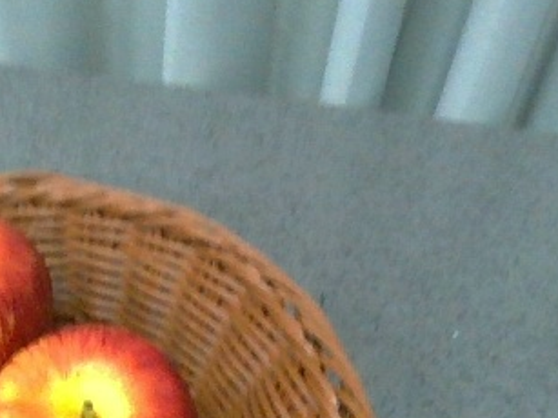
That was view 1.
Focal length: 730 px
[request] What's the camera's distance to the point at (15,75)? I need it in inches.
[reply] 19.6 in
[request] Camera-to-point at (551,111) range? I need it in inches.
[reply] 21.7 in
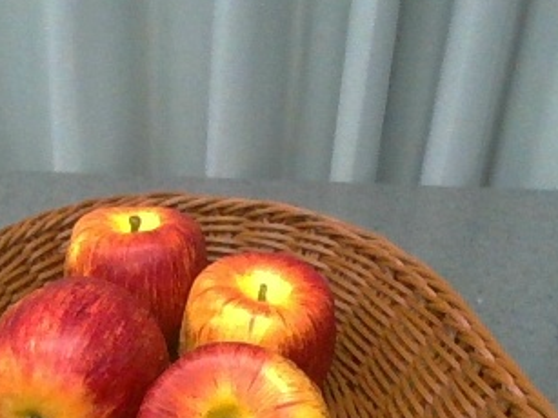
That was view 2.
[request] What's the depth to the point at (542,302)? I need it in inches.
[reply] 18.7 in
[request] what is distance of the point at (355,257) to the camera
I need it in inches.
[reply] 14.7 in
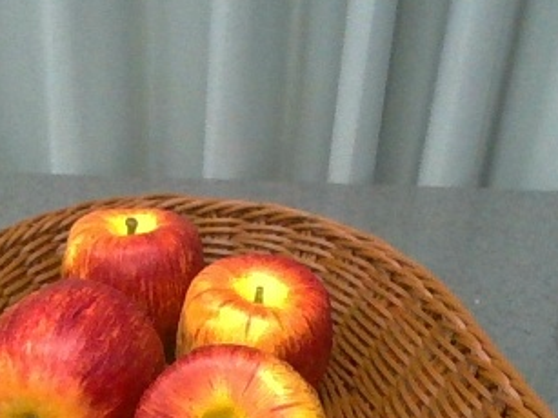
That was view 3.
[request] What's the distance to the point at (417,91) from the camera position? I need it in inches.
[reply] 26.2 in
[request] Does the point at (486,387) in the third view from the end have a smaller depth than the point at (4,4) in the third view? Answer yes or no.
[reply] yes
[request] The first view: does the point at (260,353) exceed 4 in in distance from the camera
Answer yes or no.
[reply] yes
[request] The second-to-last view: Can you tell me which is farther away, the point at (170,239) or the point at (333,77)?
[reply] the point at (333,77)
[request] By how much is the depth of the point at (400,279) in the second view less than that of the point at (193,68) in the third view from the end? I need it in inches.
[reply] 6.6 in
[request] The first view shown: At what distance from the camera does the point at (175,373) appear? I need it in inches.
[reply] 8.5 in
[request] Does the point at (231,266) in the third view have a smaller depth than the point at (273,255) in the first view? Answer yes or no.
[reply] yes
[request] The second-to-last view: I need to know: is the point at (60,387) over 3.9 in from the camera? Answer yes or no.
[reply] yes
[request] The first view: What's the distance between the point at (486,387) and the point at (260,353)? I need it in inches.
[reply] 5.1 in
